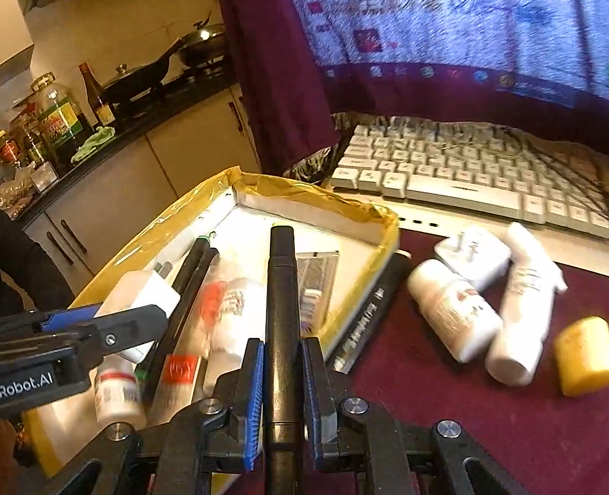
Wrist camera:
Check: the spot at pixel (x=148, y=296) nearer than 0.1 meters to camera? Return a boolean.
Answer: False
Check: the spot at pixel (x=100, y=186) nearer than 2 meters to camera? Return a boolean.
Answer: True
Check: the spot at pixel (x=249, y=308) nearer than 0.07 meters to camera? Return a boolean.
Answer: False
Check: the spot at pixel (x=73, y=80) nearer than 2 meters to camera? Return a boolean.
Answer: True
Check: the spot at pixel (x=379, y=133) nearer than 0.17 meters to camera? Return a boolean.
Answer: False
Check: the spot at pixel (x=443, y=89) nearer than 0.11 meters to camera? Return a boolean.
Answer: False
